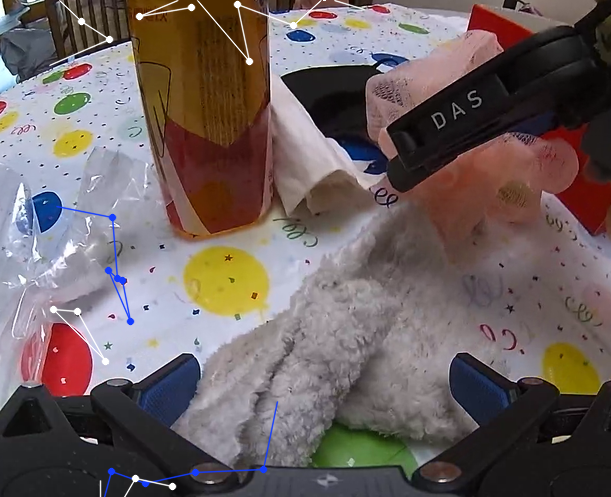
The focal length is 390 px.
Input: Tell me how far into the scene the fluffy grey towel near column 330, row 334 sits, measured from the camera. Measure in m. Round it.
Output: That's 0.13 m.
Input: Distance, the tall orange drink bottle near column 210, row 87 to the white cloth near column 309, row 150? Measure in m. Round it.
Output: It's about 0.07 m.
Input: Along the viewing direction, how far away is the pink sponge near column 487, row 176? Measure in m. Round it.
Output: Looks like 0.19 m.
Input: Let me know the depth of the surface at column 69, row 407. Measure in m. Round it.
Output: Its depth is about 0.08 m.
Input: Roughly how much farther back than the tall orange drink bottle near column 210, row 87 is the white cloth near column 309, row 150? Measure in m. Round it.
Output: Around 0.04 m deeper.
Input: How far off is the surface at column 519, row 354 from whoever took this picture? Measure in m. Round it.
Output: It's about 0.18 m away.
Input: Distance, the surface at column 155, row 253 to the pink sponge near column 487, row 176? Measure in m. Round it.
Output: The distance is about 0.19 m.
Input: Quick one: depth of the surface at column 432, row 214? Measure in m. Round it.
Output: About 0.21 m.
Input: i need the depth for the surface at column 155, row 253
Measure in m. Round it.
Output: Maybe 0.22 m.
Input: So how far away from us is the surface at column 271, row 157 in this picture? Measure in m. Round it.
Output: Approximately 0.21 m.
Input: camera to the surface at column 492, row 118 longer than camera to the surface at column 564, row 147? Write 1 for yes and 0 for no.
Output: 0
